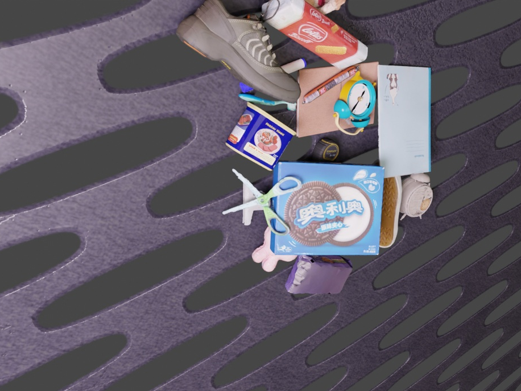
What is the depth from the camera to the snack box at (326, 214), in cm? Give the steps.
Opposite edges: (273, 207), (382, 207)
True size across the view ~ 23.4 cm
Size in the image = 382 - 273 = 109 px
Focal length ~ 520 px
Depth = focal length * true size / size in the image = 520 * 23.4 / 109 = 111.6 cm
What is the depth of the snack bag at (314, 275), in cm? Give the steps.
Opposite edges: (289, 274), (350, 274)
True size across the view ~ 14.6 cm
Size in the image = 350 - 289 = 61 px
Depth = focal length * true size / size in the image = 520 * 14.6 / 61 = 124.5 cm
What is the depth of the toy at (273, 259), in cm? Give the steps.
Opposite edges: (265, 229), (294, 259)
True size across the view ~ 9.4 cm
Size in the image = sqrt((294 - 265)**2 + (259 - 229)**2) = 42 px
Depth = focal length * true size / size in the image = 520 * 9.4 / 42 = 116.4 cm
